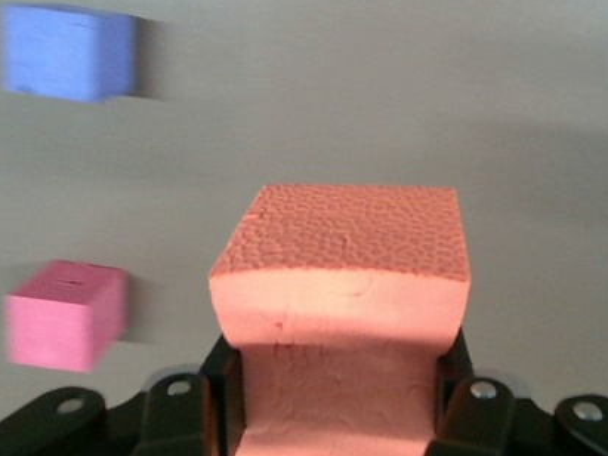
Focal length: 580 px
The estimated width of the red-pink cube near column 67, row 314 is 0.097 m.
In the depth comparison of the purple-blue cube near column 67, row 52 and the orange block, the closer one is the orange block.
The red-pink cube near column 67, row 314 appears at a camera distance of 0.428 m.
